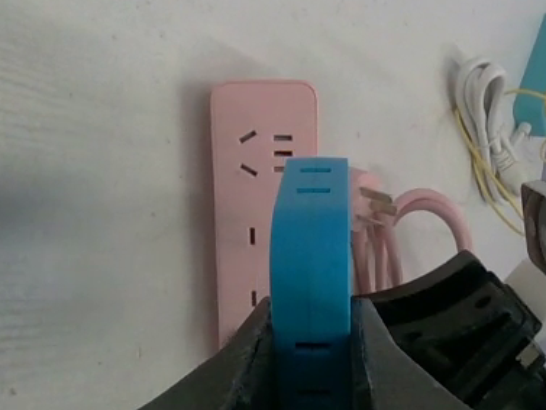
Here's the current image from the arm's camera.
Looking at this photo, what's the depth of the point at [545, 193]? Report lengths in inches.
9.1 inches
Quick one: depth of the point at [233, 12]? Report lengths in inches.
10.2 inches
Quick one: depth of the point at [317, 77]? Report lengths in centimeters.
31.0 centimeters
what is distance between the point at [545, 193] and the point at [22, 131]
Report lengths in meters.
0.202 meters
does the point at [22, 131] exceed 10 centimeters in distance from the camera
yes
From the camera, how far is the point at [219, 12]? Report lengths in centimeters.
25.1 centimeters
